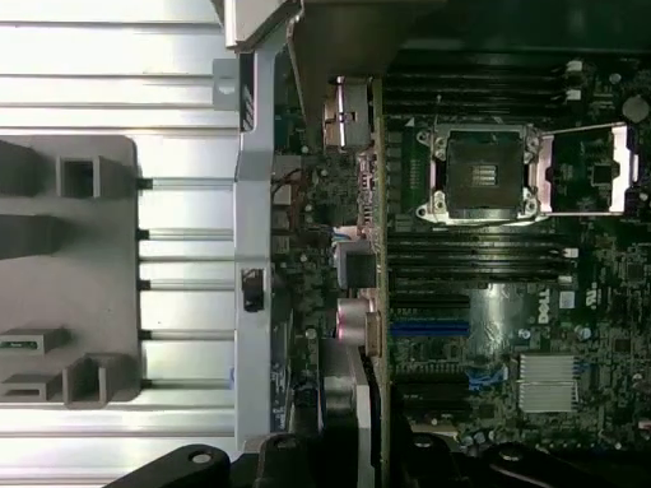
Query: Depth estimate for the gpu near (381, 324), please. Measure in cm. Return JSON.
Result: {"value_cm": 12.4}
Query: i need the depth for the open CPU socket near (486, 171)
Measure in cm. Return JSON.
Result: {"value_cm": 37.6}
Query: The spot at pixel (645, 88) and the spot at pixel (250, 17): which of them is farther from the lens? Return JSON.
Result: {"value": "spot at pixel (645, 88)"}
Query: Please determine how far apart the open CPU socket near (486, 171) and the gpu near (381, 324) are. Measure in cm. Return JSON.
Result: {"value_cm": 28.4}
Query: For the log: distance between the spot at pixel (88, 324) and the spot at pixel (279, 227) (cm)? Return JSON.
Result: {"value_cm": 17.3}
Query: Can you tell how far the spot at pixel (279, 227) is from the camera (cm)? Return JSON.
Result: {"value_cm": 36.0}
Query: Give me the depth of the spot at pixel (88, 324). Measure in cm. Return JSON.
Result: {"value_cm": 39.1}
Query: So is the spot at pixel (10, 135) further from the camera than 90 cm, would you say? Return JSON.
Result: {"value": false}
